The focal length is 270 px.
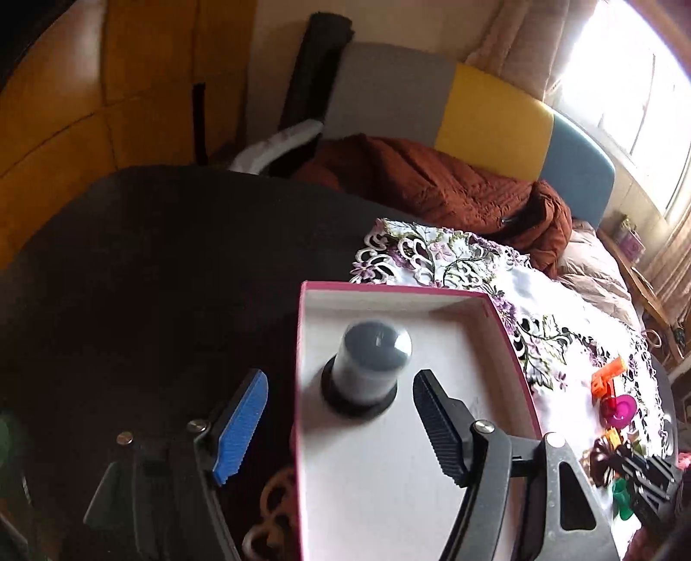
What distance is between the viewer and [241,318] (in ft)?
0.749

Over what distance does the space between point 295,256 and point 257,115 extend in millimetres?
1194

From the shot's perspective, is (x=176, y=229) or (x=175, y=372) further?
(x=176, y=229)

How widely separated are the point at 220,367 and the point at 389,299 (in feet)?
0.516

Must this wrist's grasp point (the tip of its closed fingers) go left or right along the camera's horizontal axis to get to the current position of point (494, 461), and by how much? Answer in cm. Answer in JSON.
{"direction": "right", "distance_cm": 4.3}

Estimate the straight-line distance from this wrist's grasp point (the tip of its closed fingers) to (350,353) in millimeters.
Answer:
22

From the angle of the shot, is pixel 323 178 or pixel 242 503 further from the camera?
pixel 323 178

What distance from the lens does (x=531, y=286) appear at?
0.330 m

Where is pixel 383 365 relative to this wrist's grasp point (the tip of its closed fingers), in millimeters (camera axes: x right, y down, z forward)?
(25, 2, 16)

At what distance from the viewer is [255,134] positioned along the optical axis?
1.101m

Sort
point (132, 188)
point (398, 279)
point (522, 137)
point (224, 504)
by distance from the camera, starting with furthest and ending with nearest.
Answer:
point (522, 137) → point (132, 188) → point (398, 279) → point (224, 504)

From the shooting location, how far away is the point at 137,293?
0.736 feet

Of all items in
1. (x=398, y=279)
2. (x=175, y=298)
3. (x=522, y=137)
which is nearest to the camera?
(x=175, y=298)

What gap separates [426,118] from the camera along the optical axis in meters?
0.666

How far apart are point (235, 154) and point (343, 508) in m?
1.375

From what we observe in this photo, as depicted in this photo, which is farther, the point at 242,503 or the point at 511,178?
the point at 511,178

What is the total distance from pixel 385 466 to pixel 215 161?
121.6 cm

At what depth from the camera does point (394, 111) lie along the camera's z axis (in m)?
0.683

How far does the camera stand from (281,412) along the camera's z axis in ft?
0.596

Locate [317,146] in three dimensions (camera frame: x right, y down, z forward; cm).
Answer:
(-7.6, -54.3, 81.3)

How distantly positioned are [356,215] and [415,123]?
23.39 inches

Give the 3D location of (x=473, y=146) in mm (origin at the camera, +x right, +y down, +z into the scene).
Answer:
(430, -502, 670)

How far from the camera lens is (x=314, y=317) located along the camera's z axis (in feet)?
0.763

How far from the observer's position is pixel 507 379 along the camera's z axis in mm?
204

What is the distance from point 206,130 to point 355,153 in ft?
2.137

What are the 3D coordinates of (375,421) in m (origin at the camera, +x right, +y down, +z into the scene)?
(0.027, 0.089, 0.182)

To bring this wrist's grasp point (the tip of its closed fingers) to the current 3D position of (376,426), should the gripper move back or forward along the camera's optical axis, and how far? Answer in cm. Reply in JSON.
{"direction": "forward", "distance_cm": 4.9}
